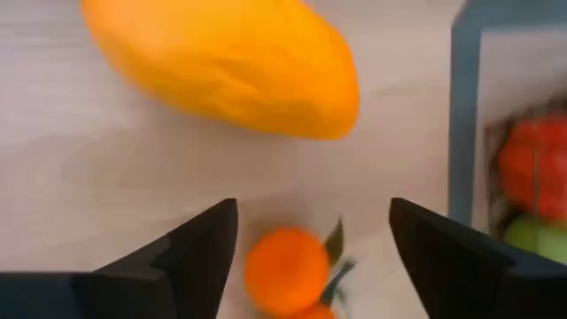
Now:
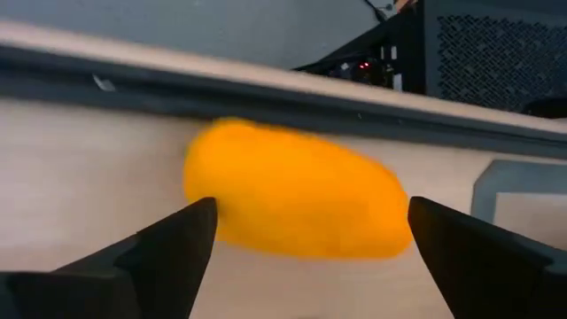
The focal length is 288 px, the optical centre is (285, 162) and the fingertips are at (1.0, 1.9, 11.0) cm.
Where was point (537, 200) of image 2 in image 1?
[530, 38]
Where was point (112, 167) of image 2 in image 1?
out of view
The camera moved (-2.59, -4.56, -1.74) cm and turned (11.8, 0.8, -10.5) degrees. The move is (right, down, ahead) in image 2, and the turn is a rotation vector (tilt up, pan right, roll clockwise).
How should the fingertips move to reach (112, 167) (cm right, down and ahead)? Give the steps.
Match in image 1: out of view, so can't triangulate
Depth: about 13.1 cm
Right of the camera = (x - centre x) * depth / focal length = (112 - 285) * 13.1 / 288 = -7.9 cm
Down from the camera = (y - centre y) * depth / focal length = (167 - 162) * 13.1 / 288 = 0.2 cm
From the fingertips = (right, down, depth) - fingertips = (-7.9, 0.2, 13.1) - (1.0, 1.9, 11.0) = (-8.9, -1.7, 2.1) cm
Between the fingers? no
